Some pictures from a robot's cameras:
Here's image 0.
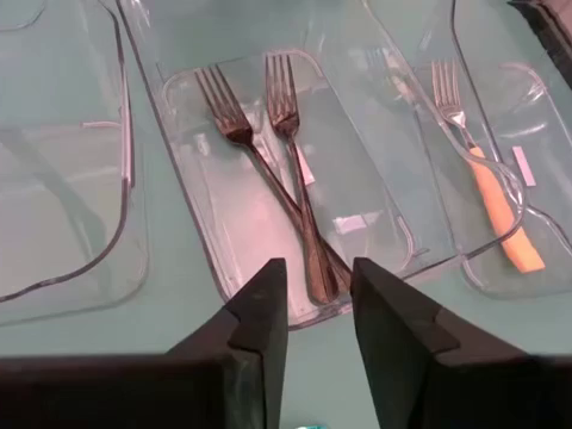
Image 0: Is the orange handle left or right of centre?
right

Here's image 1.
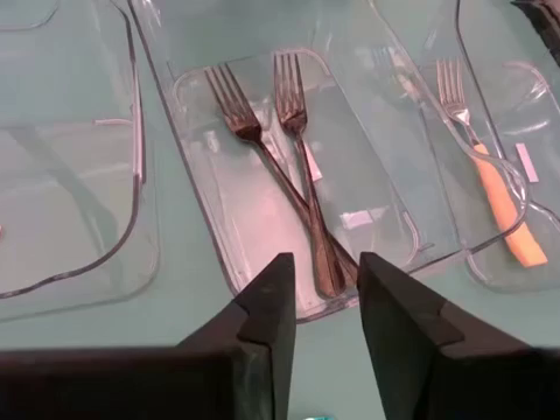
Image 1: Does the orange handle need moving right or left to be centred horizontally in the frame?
left

